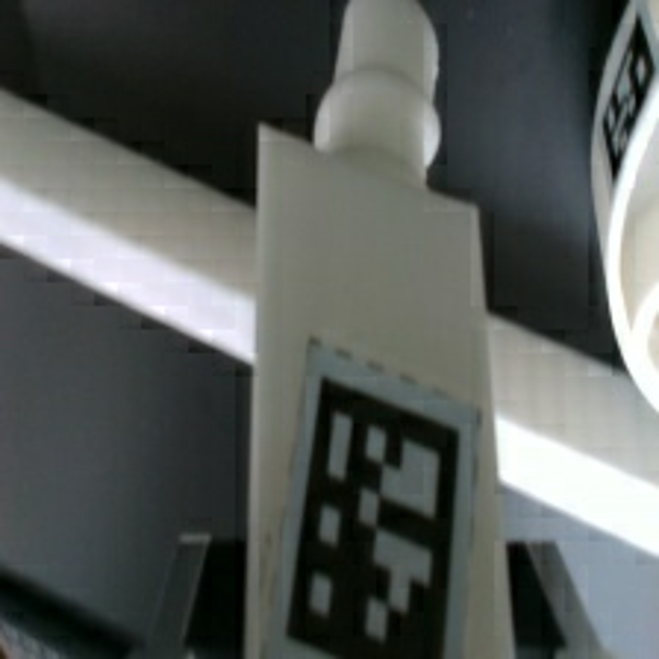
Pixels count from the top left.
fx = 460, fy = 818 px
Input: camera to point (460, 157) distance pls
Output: 166 mm from the camera.
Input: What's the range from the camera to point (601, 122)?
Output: Roughly 138 mm from the viewpoint.
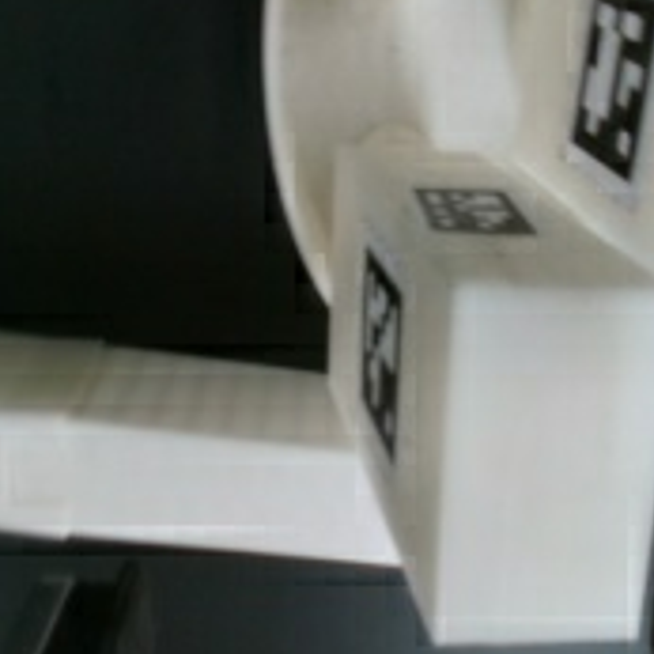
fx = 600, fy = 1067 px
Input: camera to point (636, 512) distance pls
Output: 93 mm from the camera.
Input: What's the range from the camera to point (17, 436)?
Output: Roughly 168 mm from the viewpoint.
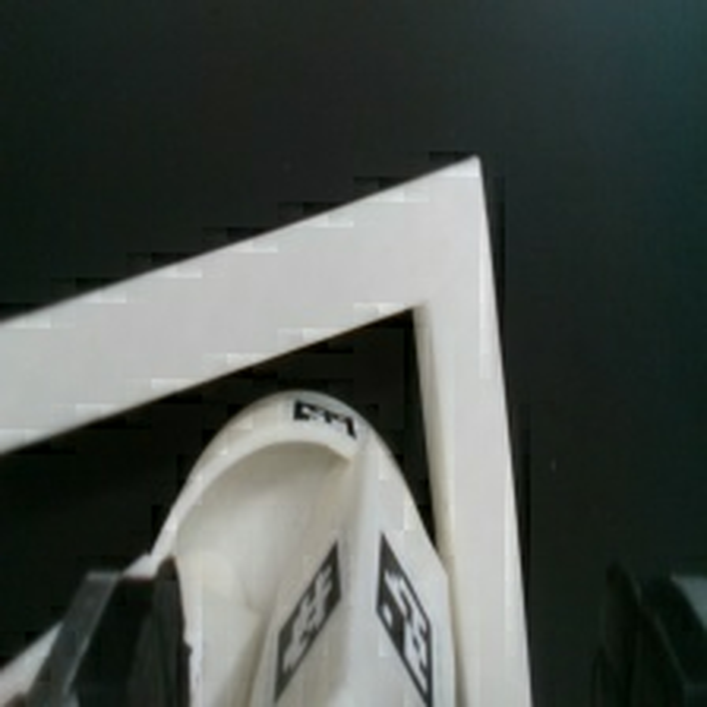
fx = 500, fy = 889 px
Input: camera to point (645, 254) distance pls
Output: 182 mm from the camera.
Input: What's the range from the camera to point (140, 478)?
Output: Roughly 172 mm from the viewpoint.
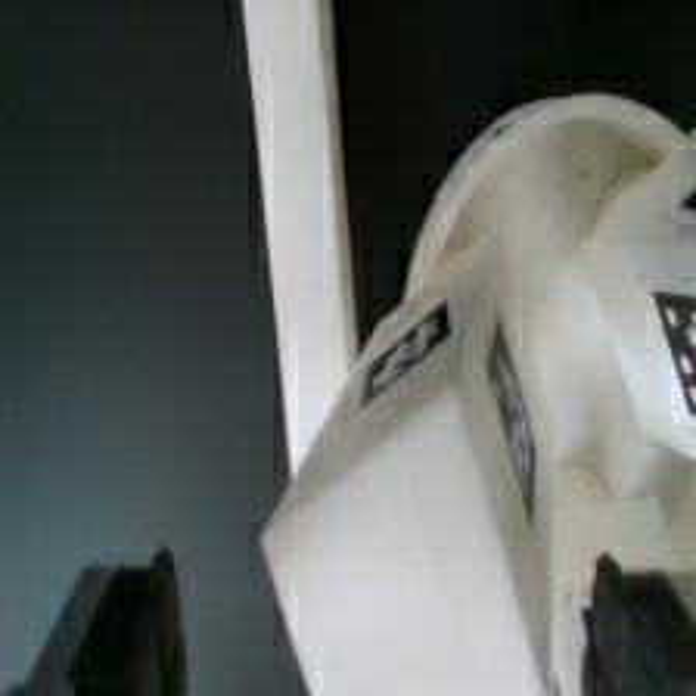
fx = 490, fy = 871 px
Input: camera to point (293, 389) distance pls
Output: 147 mm from the camera.
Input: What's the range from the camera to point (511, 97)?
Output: Roughly 158 mm from the viewpoint.
